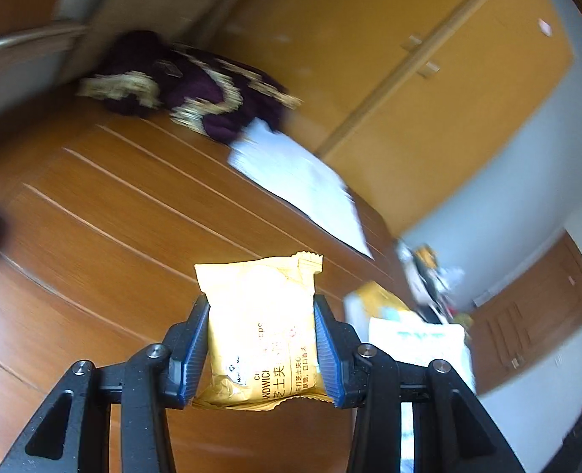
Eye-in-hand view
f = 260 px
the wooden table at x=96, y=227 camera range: 0.163 meters
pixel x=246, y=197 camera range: 0.329 meters
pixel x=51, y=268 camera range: 0.119 meters
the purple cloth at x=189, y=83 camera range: 0.318 meters
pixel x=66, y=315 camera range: 0.113 meters
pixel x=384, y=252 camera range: 0.587 meters
